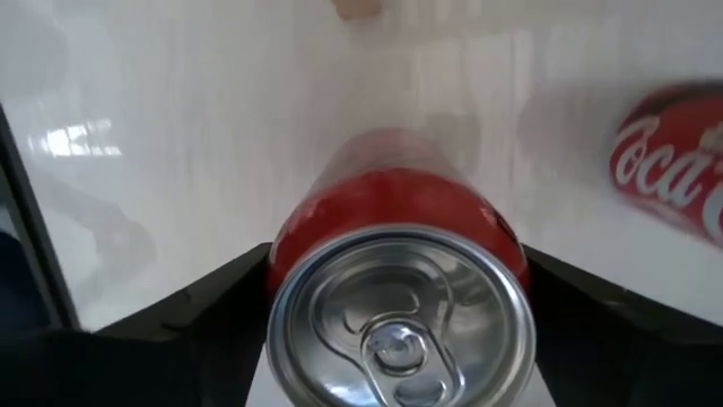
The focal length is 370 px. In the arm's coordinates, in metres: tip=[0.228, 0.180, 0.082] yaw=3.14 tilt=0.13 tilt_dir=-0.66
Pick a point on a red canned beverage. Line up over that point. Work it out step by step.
Red canned beverage: pixel (667, 158)
Spot straight below the gripper: (395, 264)
Offset right in the image ≈ 0.102 m
Offset up in the image ≈ 0.026 m
Image right, in the arm's axes = (cos(yaw), sin(yaw)) = (cos(3.14), sin(3.14)) = (-1.000, 0.002)
Image up, in the arm's axes = (-sin(yaw), cos(yaw)) = (-0.002, -1.000)
Move = offset right * image right + offset up * image up = 0.102 * (-1.000, 0.002) + 0.026 * (-0.002, -1.000) = (-0.102, -0.026) m
Goal = tip + move = (0.228, 0.180) + (-0.102, -0.026) = (0.126, 0.154) m
Length of the move = sqrt((-0.102)^2 + (-0.026)^2) = 0.105 m
Lined up to begin with (within 0.02 m)? 0.105 >= 0.02, so no
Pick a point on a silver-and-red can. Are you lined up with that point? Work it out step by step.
Silver-and-red can: pixel (402, 327)
Spot straight below the gripper: (395, 264)
Offset right in the image ≈ 0.002 m
Offset up in the image ≈ 0.003 m
Image right, in the arm's axes = (cos(yaw), sin(yaw)) = (cos(3.14), sin(3.14)) = (-1.000, 0.002)
Image up, in the arm's axes = (-sin(yaw), cos(yaw)) = (-0.002, -1.000)
Move = offset right * image right + offset up * image up = 0.002 * (-1.000, 0.002) + 0.003 * (-0.002, -1.000) = (-0.002, -0.003) m
Goal = tip + move = (0.228, 0.180) + (-0.002, -0.003) = (0.226, 0.177) m
Length of the move = sqrt((-0.002)^2 + (-0.003)^2) = 0.004 m
Lined up (within 0.02 m)? 0.004 < 0.02, so yes
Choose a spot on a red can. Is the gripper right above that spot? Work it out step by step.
Red can: pixel (390, 182)
Spot straight below the gripper: (395, 264)
Offset right in the image ≈ -0.002 m
Offset up in the image ≈ 0.030 m
Image right, in the arm's axes = (cos(yaw), sin(yaw)) = (cos(3.14), sin(3.14)) = (-1.000, 0.002)
Image up, in the arm's axes = (-sin(yaw), cos(yaw)) = (-0.002, -1.000)
Move = offset right * image right + offset up * image up = -0.002 * (-1.000, 0.002) + 0.030 * (-0.002, -1.000) = (0.002, -0.030) m
Goal = tip + move = (0.228, 0.180) + (0.002, -0.030) = (0.230, 0.150) m
Length of the move = sqrt(0.002^2 + (-0.030)^2) = 0.030 m
Lined up (within 0.02 m)? 0.030 >= 0.02, so no
